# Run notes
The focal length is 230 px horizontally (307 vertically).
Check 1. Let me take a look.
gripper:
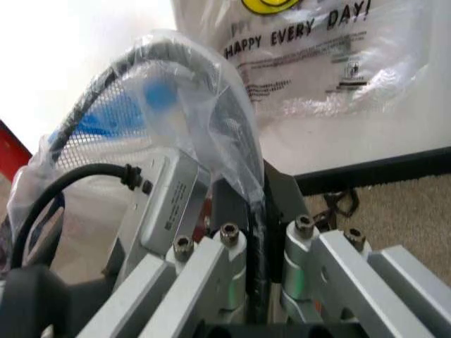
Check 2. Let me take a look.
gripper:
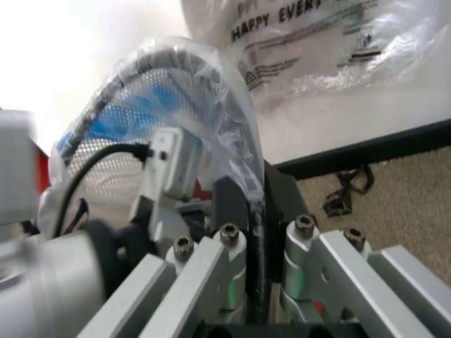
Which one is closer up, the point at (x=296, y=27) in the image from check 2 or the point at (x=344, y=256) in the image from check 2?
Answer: point at (x=344, y=256) in the image from check 2
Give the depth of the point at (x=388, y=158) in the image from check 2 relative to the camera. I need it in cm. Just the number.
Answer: 46.7
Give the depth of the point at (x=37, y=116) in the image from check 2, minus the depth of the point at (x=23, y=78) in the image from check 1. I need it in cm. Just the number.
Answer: 8.4
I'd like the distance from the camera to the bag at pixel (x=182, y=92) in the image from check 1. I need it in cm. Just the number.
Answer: 13.0
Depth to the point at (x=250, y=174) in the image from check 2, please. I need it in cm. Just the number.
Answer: 10.7
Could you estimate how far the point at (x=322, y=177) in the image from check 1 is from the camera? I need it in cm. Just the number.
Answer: 50.4
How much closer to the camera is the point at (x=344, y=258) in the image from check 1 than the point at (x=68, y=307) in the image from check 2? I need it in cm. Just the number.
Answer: 5.5
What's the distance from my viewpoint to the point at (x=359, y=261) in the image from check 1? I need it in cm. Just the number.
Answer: 6.8
